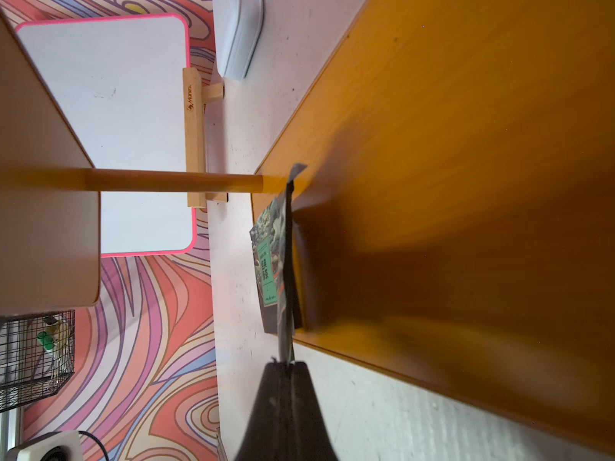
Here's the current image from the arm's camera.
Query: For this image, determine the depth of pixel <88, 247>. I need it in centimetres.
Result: 17 cm.
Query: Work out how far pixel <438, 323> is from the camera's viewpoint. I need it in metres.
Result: 0.08 m.
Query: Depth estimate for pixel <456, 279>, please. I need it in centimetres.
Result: 8 cm.
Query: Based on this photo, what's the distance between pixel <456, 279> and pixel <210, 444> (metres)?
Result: 0.73 m.
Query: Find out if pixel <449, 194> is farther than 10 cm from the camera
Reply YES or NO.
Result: NO.
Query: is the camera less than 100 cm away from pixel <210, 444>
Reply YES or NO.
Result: YES.
